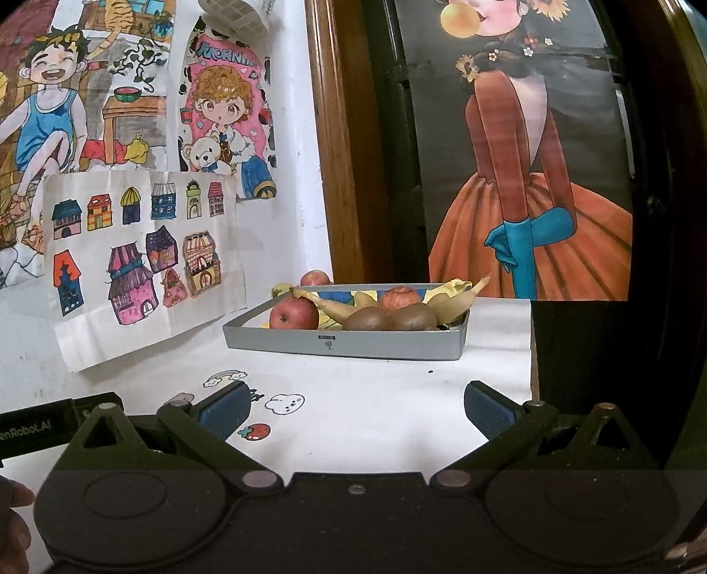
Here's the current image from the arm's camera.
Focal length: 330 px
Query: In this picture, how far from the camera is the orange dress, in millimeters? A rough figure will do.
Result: 727
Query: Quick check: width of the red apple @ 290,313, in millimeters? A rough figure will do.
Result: 44
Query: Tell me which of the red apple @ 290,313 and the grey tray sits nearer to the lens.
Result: grey tray
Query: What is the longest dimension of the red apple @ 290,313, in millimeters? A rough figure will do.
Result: 69
